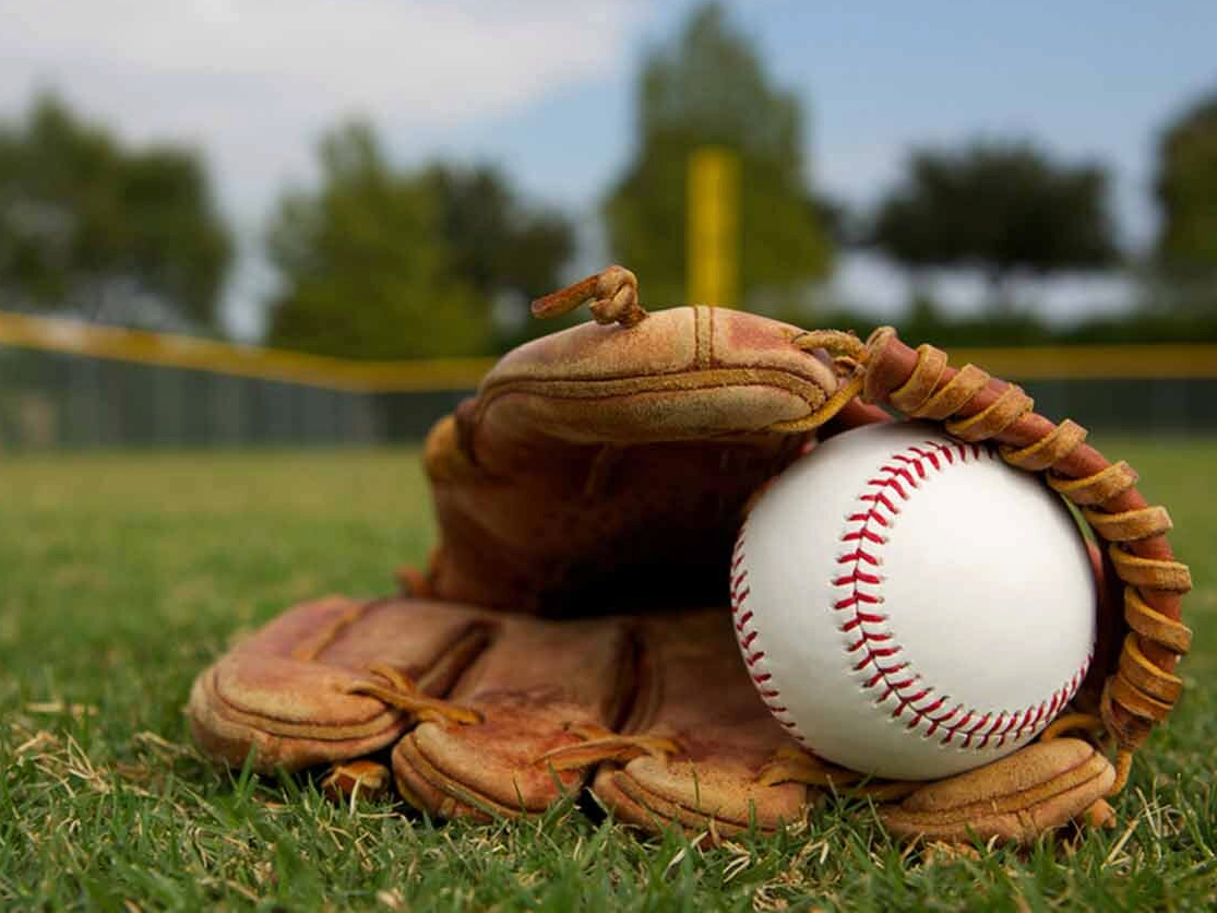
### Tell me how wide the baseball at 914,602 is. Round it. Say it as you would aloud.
seven centimetres

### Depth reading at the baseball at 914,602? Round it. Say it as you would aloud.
thirty-five centimetres

